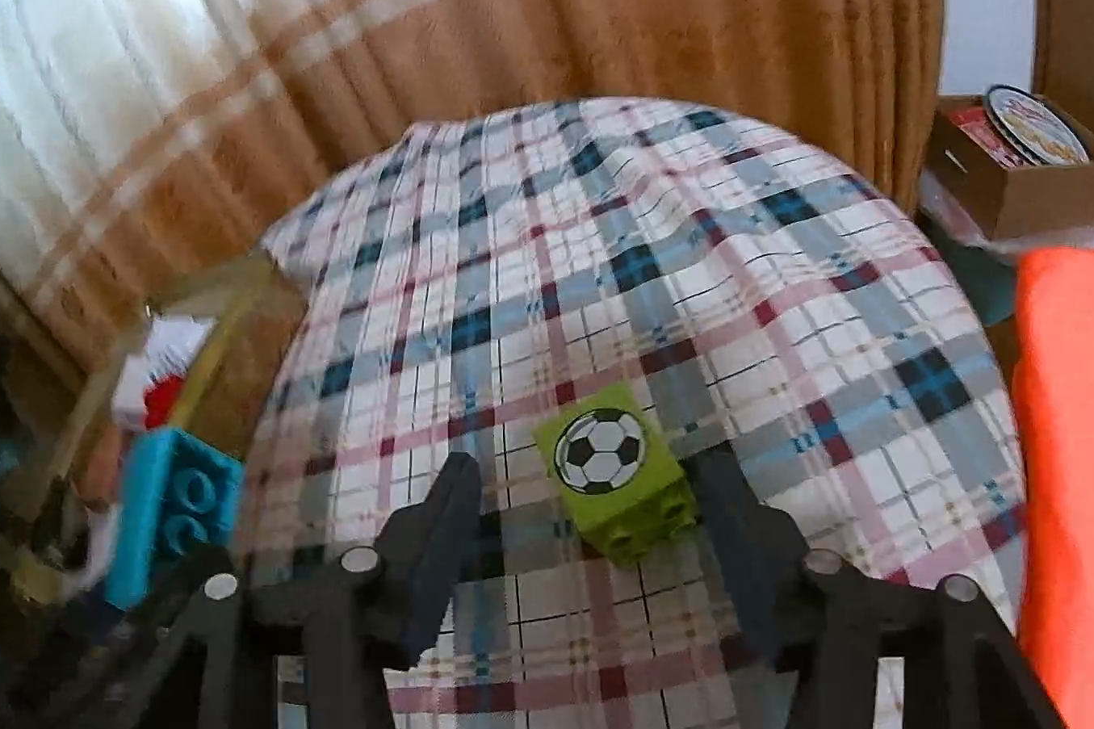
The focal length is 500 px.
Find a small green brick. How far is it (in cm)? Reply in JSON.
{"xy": [620, 509], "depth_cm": 12.0}
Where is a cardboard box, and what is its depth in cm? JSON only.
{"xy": [1001, 188], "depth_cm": 53.9}
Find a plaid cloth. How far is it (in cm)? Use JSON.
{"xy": [508, 265], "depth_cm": 25.6}
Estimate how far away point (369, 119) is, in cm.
53.8
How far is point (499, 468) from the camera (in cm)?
17.5
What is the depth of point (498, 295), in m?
0.24
